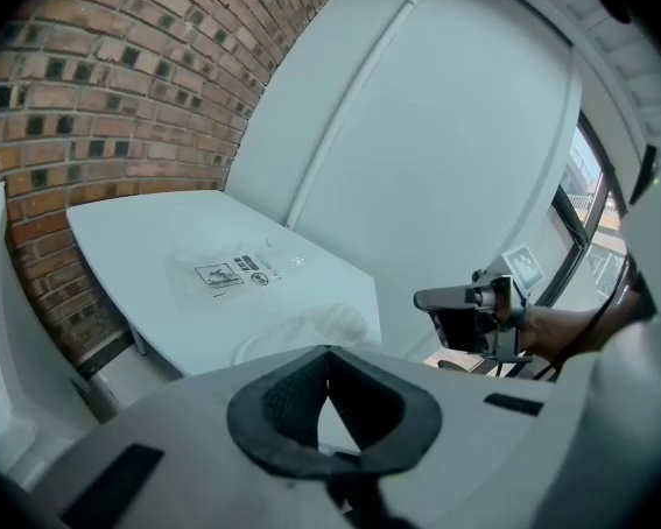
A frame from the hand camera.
Query: What's the range from the camera to the spot at <395, 173> in centimeters? Just the number.
Result: 61.9
Query: camera to the slipper seen at <300, 324> longer than camera to the spot at <296, 192>?
Result: Nope.
Query: What is the depth value of the spot at <476, 246> in centimeters? Just the number.
Result: 63.4
Query: What's the depth of the spot at <384, 293> in this frame in centimeters? Just the number.
Result: 78.9
Query: How far does the camera sit from the spot at <247, 135> in centimeters? Just the number.
Result: 66.1
Query: How far are the slipper seen at <300, 324> and the spot at <296, 192> from each other in centimeters? Just the number.
Result: 58.1
